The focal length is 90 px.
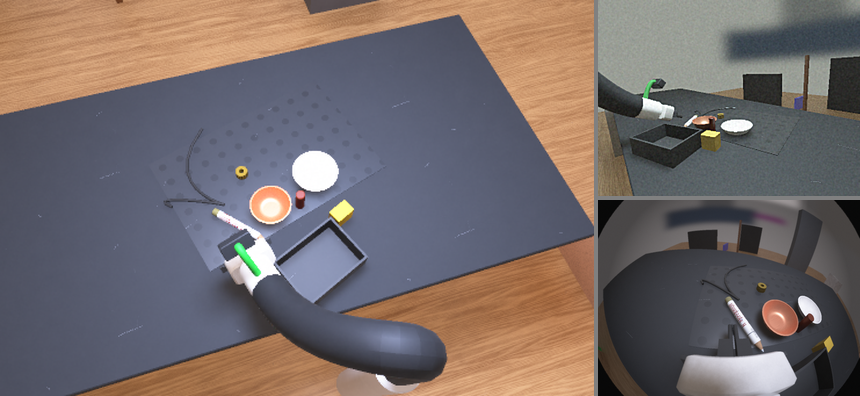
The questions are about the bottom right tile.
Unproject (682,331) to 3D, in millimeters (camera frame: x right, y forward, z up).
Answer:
(-90, 148, -65)

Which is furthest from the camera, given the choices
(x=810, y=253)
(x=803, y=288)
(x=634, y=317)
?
(x=810, y=253)

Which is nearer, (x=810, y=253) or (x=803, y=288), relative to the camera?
(x=803, y=288)

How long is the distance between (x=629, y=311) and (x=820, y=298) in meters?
0.741

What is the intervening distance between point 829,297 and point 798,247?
108.0 centimetres

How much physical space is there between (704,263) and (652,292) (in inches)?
9.52

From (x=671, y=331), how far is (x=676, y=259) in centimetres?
42.0

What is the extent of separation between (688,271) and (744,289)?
0.716ft

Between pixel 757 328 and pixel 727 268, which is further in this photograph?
pixel 727 268

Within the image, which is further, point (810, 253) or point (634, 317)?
point (810, 253)

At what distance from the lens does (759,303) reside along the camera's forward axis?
0.688 feet

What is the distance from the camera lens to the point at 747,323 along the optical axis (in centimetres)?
15.4

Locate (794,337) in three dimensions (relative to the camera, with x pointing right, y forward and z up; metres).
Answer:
(0.142, 0.145, -0.087)

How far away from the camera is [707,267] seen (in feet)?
1.076

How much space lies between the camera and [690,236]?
6.172 feet

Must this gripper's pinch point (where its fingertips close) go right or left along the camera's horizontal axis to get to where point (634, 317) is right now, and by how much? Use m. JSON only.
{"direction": "left", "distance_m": 0.268}

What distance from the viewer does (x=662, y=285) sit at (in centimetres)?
24.1

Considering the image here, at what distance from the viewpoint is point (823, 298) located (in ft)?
0.850

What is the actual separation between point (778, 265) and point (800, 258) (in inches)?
44.45

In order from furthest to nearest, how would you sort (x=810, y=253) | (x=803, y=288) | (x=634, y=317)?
1. (x=810, y=253)
2. (x=803, y=288)
3. (x=634, y=317)

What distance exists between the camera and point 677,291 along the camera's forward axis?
0.225m

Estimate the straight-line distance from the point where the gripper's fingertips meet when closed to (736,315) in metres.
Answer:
0.040

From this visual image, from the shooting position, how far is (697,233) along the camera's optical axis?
5.927 feet

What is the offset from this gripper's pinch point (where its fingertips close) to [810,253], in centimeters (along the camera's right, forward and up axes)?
(128.3, 71.9, 74.7)

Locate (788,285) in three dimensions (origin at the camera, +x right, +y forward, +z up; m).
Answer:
(0.223, 0.283, 0.049)

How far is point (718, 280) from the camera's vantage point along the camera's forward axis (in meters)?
0.265
